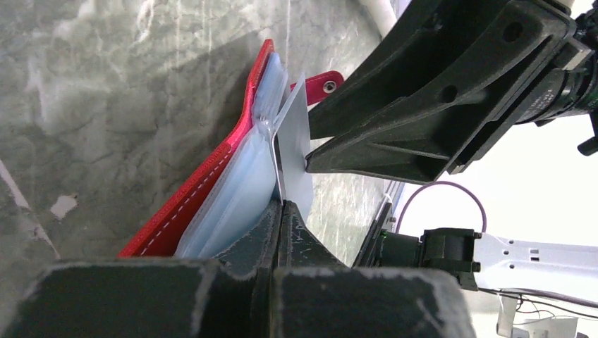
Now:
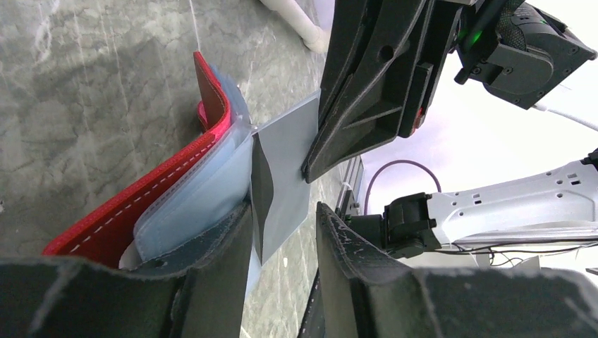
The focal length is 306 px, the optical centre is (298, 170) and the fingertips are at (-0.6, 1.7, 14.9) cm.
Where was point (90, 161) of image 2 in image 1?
[165, 156]
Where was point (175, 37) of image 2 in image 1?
[267, 25]
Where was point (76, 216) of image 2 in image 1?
[142, 216]
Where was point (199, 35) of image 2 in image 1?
[290, 25]
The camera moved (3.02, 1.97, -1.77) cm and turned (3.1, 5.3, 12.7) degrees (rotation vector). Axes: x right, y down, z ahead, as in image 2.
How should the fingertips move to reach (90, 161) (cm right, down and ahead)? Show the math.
Match in image 1: (165, 156)
Lens distortion: small
Corrected for the turn = (165, 156) rotated by (-3.1, -5.3, -12.7) degrees = (132, 206)
Shift in y = 206 - 161 = 45 px
Pixels from centre = 206 - 170 = 36 px
Depth = (focal length * move down - pixels from centre * move ahead) / shift = (306 * 1.97 - 36 * (-1.77)) / 45 = (602.82 - (-63.72)) / 45 = 666.54 / 45 = 14.8 cm
Right of the camera ~ -10.2 cm
Down from the camera ~ -0.5 cm
Offset = (right, down, depth) - fingertips = (-10.2, -0.5, 14.8) - (-0.6, 1.7, 14.9) = (-9.6, -2.2, -0.1) cm
Between the fingers? no
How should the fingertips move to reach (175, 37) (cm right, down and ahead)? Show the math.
Match in image 1: (267, 25)
Lens distortion: small
Corrected for the turn = (267, 25) rotated by (-3.1, -5.3, -12.7) degrees = (210, 56)
Shift in x = 210 - 175 = 35 px
Pixels from centre = 210 - 298 = -88 px
Depth = (focal length * move right - pixels from centre * move ahead) / shift = (306 * 3.02 - (-88) * (-1.77)) / 35 = (924.12 - 155.76) / 35 = 768.36 / 35 = 22.0 cm
Right of the camera ~ -8.9 cm
Down from the camera ~ -9.7 cm
Offset = (right, down, depth) - fingertips = (-8.9, -9.7, 22.0) - (-0.6, 1.7, 14.9) = (-8.3, -11.4, 7.1) cm
Between the fingers? no
